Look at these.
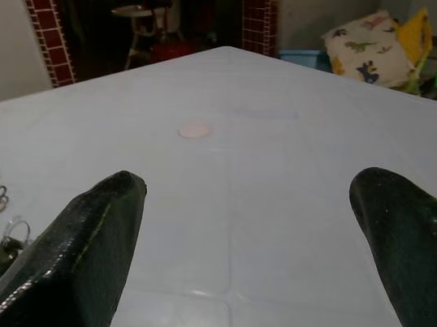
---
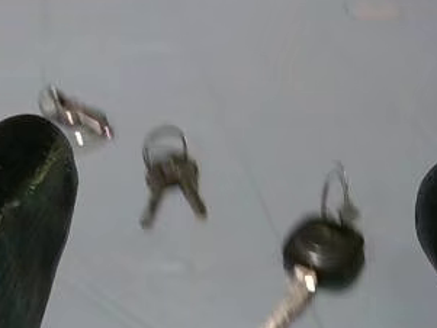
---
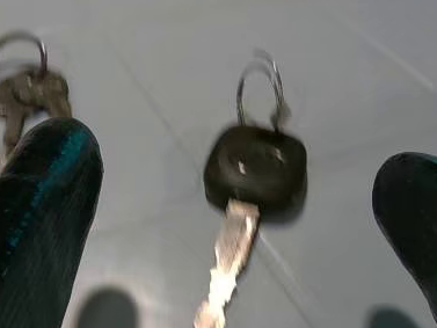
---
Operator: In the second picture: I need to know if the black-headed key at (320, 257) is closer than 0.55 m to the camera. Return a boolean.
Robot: True
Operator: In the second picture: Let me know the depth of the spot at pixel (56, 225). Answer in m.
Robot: 0.095 m
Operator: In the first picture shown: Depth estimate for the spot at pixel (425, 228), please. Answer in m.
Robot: 0.069 m
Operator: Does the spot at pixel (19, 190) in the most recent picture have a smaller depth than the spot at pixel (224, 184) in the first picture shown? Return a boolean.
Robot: True
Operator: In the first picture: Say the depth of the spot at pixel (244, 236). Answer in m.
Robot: 0.309 m
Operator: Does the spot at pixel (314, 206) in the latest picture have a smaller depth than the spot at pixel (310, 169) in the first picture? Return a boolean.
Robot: True
